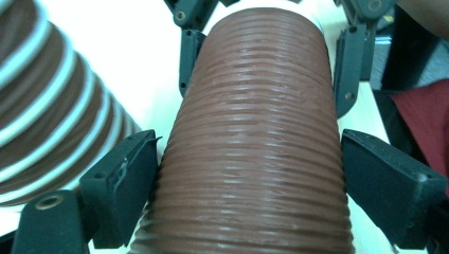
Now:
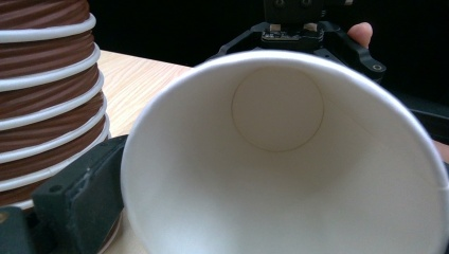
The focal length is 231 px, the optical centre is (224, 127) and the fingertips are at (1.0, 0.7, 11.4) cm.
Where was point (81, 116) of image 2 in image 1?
[90, 119]
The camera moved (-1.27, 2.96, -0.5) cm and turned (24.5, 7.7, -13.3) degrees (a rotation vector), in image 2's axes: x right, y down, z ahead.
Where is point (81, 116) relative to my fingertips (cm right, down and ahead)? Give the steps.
Same point in image 1: (90, 119)
Lens distortion: small
Corrected for the turn = (90, 119) rotated by (-24.5, -7.7, 13.3) degrees = (30, 185)
Parallax in y = 185 − 116 = 69 px
Pixels from centre = 185 − 127 = 58 px
Depth = (focal length × move down − pixels from centre × move ahead) ÷ parallax = (231 × 2.96 − 58 × (-0.5)) ÷ 69 = (683.76 − (-29)) ÷ 69 = 712.76 ÷ 69 = 10.3 cm
Right of the camera = (x − centre x) × depth ÷ focal length = (81 − 224) × 10.3 ÷ 231 = -6.4 cm
Down from the camera = (y − centre y) × depth ÷ focal length = (116 − 127) × 10.3 ÷ 231 = -0.5 cm
Offset = (right, down, depth) − fingertips = (-6.4, -0.5, 10.3) − (1.0, 0.7, 11.4) = (-7.4, -1.2, -1.1) cm
Would the fingertips close on that exact spot? no
